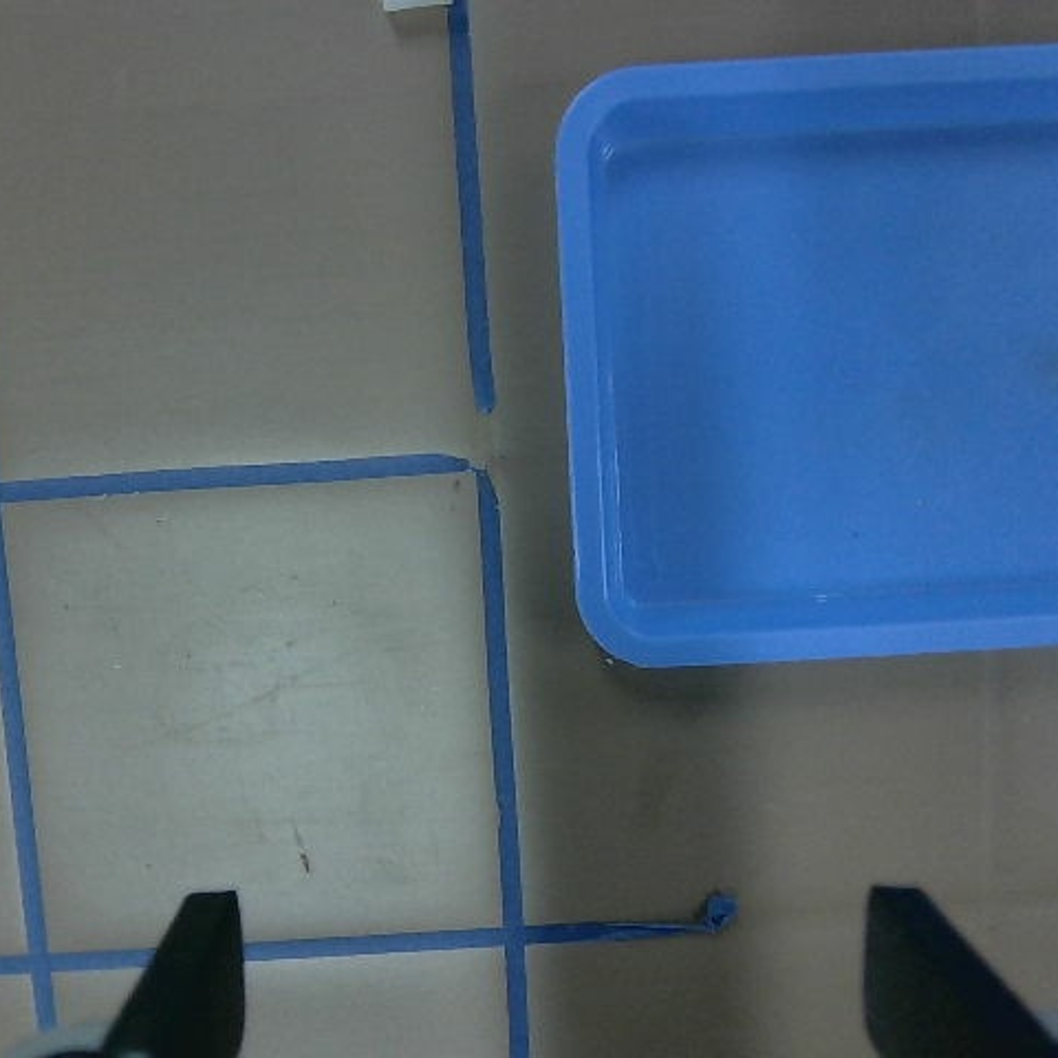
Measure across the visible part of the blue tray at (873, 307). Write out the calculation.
Actual size ≈ 26.4 cm
Edges: (865, 57), (893, 653)
Apparent size = sqrt((893 - 865)^2 + (653 - 57)^2) = 597 px
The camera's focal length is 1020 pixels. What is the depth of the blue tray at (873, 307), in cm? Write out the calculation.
Distance from the camera = focal length * actual size / apparent size = 1020 * 26.4 / 597 = 45.1 cm
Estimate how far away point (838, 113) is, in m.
0.47
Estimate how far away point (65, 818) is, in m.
0.51
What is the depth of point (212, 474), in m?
0.49
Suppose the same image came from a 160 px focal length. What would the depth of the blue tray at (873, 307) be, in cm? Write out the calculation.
Distance from the camera = focal length * actual size / apparent size = 160 * 26.4 / 597 = 7.1 cm
